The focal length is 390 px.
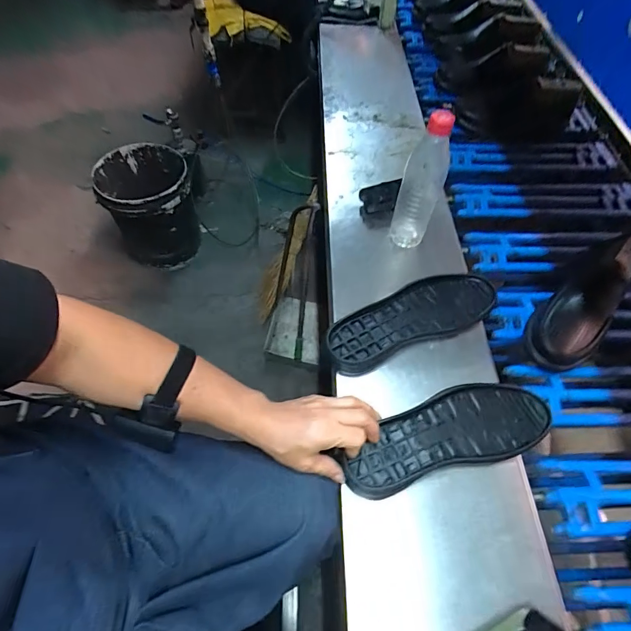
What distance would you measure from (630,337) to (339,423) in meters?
0.549

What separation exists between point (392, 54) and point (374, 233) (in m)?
0.618

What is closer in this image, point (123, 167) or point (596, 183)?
point (596, 183)

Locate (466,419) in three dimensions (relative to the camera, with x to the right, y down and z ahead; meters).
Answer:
(0.200, 0.138, 0.516)

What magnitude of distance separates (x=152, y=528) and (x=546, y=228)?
0.840 m

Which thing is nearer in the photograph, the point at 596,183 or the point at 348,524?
the point at 348,524

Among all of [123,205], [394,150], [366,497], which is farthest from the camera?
[123,205]

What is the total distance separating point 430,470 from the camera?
1.594 feet

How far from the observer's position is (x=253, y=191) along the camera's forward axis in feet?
6.050

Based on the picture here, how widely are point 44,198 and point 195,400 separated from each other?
190.9 cm

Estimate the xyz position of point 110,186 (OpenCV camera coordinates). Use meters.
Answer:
(-0.714, -0.449, 1.358)

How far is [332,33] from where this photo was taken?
45.58 inches

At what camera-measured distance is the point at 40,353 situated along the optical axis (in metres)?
0.320

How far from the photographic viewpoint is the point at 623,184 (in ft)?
2.800

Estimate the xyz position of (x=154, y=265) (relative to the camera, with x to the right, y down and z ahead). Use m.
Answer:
(-0.643, -0.200, 1.551)

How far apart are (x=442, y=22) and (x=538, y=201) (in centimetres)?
74.1

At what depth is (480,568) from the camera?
437 millimetres

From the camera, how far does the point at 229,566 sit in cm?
41.4

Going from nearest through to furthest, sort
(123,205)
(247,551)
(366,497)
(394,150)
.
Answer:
(247,551) < (366,497) < (394,150) < (123,205)

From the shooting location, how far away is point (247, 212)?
5.898ft

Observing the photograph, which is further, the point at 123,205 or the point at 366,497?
the point at 123,205

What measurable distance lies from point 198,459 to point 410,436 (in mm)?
265

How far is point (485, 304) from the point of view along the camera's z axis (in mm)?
619
